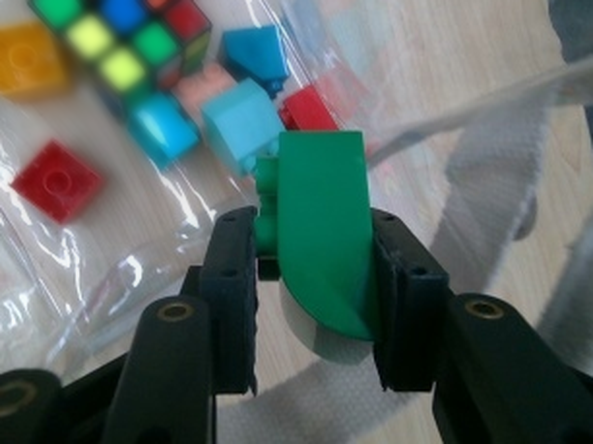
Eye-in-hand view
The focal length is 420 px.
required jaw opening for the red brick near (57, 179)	3.3 centimetres
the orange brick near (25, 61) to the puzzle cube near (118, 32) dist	6.3 centimetres
